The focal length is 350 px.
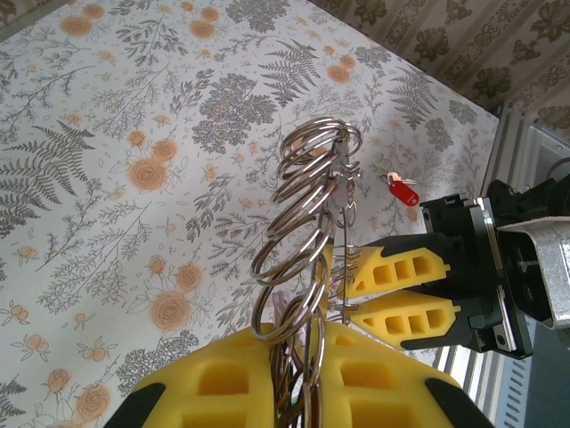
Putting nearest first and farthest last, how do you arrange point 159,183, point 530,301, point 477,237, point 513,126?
point 530,301
point 477,237
point 159,183
point 513,126

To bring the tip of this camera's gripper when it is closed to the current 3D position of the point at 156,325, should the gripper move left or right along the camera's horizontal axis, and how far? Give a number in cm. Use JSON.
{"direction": "left", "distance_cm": 14.3}

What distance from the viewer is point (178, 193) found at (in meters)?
0.44

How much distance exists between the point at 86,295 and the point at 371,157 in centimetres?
42.6

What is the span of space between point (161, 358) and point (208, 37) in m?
0.48

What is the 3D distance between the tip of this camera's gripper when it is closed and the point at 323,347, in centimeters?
2.0

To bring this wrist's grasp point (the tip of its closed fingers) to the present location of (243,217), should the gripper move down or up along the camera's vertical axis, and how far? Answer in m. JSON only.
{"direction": "up", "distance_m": 0.031}

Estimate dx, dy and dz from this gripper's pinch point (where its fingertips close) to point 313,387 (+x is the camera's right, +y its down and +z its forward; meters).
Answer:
(0.003, -0.002, -0.029)

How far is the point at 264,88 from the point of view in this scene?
0.55 m

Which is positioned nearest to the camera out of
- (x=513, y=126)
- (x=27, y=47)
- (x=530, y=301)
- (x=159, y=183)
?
(x=530, y=301)

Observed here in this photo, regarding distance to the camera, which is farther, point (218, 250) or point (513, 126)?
point (513, 126)

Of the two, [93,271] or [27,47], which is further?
[27,47]

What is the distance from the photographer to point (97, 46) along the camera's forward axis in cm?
49.7

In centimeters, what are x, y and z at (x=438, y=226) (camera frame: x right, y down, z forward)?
(10.0, 0.8, 23.0)

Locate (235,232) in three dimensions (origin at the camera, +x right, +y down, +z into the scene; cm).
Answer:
(-6.6, 2.2, 43.6)

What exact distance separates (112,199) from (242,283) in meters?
0.18

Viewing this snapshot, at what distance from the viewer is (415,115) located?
0.61m

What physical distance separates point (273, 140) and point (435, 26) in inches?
16.04

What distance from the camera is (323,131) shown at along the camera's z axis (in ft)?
0.32

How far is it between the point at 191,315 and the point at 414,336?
261mm

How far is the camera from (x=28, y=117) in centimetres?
42.8

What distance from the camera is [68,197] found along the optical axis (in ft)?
1.32

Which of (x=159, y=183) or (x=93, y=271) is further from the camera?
(x=159, y=183)

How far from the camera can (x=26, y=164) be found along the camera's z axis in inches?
15.92

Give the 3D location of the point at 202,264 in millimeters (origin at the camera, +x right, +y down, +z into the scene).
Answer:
(-101, 59, 410)

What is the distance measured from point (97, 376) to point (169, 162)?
10.09 inches

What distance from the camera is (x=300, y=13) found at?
643mm
